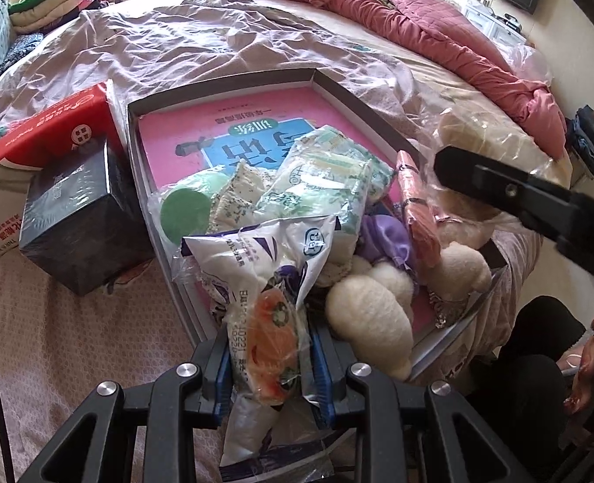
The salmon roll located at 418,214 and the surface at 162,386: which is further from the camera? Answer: the salmon roll located at 418,214
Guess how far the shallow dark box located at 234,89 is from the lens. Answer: about 25.8 centimeters
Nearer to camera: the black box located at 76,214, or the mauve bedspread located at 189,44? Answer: the black box
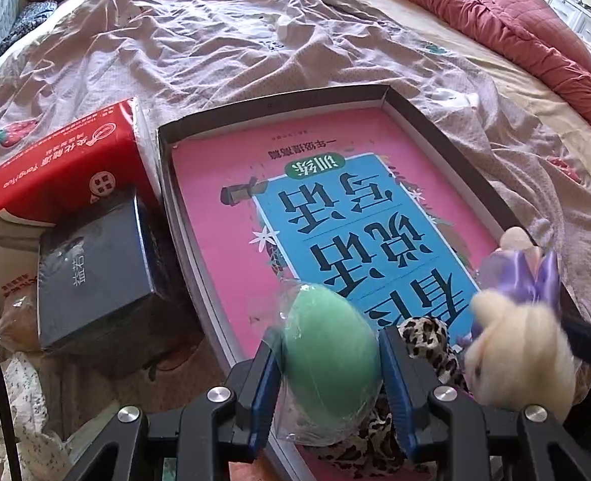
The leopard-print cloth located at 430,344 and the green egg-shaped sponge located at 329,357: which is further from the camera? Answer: the leopard-print cloth
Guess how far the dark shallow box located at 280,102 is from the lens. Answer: about 25.1 centimeters
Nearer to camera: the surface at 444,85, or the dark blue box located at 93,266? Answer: the dark blue box located at 93,266
